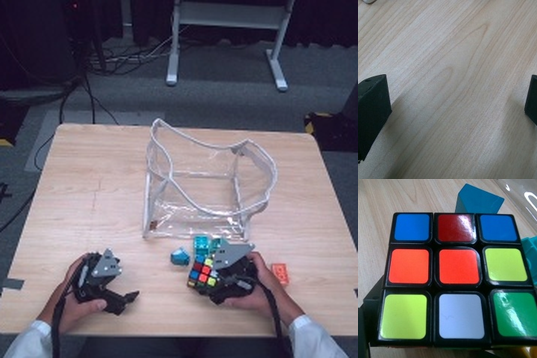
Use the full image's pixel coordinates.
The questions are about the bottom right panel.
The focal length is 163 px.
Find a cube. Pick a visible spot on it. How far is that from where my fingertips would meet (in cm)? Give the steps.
Where the fingertips would meet: pixel (447, 278), depth ≈ 11.2 cm
Cube: pixel (461, 277), depth ≈ 6.9 cm
Forward = object depth − fingertip depth = 6.9 − 11.2 = -4.3 cm
Right of the fingertips ≈ 0.3 cm
Down from the fingertips ≈ -0.3 cm
Distance = √(forward² + right² + down²) = √((-4.3)² + 0.3² + (-0.3)²) = 4.3 cm
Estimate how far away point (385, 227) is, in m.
0.142
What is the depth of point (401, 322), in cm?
6.2
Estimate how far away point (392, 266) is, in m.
0.073
